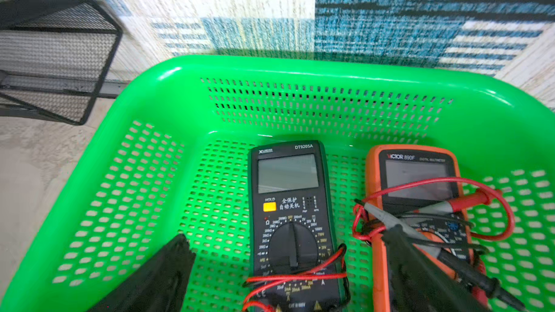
Prompt: Depth reading at the orange multimeter at (416,170)? A rough figure will do. Use a full sentence.
Response: The range from the camera to the orange multimeter at (416,170) is 19 centimetres.

Prompt: Left or right of the claw is the orange multimeter at (416,170)? Use a full sentence.
Response: Horizontally, the orange multimeter at (416,170) is offset from the gripper to the right.

Prompt: gap between jaw tips and the dark green multimeter at (288,176)? A rough figure will do. Use a full sentence.
Response: The separation between the fingertips and the dark green multimeter at (288,176) measures 12 centimetres.

